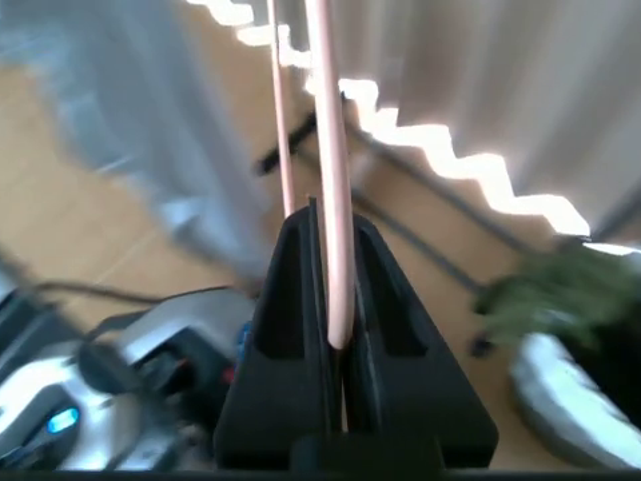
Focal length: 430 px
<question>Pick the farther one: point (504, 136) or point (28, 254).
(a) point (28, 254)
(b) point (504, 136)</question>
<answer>a</answer>
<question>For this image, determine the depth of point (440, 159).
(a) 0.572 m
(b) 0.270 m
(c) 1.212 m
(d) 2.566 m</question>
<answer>c</answer>
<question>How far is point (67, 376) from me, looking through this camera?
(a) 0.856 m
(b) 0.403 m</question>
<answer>b</answer>
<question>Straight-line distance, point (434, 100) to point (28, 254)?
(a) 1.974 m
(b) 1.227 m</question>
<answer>b</answer>
